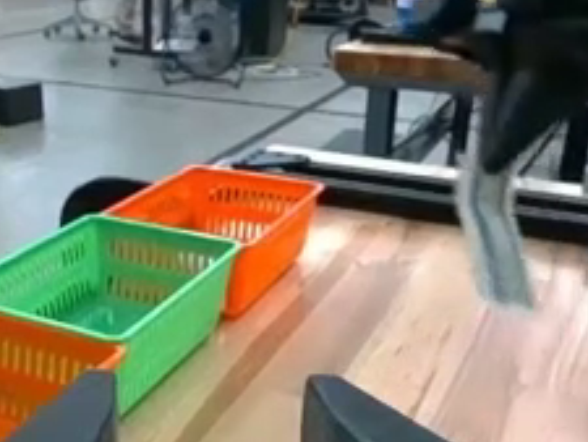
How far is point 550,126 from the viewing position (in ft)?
1.544

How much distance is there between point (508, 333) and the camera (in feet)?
1.847

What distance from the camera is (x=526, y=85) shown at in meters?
0.462

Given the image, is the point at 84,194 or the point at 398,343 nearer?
the point at 398,343

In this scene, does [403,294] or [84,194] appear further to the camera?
[84,194]

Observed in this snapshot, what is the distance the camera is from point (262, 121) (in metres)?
4.556

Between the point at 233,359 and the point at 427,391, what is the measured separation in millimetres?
111

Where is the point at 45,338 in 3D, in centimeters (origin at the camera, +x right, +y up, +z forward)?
(-12.0, -5.7, 39.4)

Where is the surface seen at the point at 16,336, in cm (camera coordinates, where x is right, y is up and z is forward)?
(-13.6, -5.7, 40.0)

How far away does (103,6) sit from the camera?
231.66 inches

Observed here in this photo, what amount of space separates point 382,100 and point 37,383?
1.454m

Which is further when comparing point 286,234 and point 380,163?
point 380,163

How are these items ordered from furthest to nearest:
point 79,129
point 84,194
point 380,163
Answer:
point 79,129, point 380,163, point 84,194

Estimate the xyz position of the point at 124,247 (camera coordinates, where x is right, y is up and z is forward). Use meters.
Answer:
(-0.111, -0.017, 0.542)

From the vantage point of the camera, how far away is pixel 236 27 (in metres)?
5.502

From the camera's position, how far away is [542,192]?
810 millimetres

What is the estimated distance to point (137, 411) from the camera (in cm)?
43.5

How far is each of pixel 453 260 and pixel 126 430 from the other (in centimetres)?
34.0

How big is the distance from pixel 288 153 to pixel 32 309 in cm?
40.5

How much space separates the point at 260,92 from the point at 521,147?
15.784 feet

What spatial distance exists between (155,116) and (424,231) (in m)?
4.040

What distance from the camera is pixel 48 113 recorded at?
466.4cm

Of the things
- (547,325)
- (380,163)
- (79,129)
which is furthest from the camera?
(79,129)
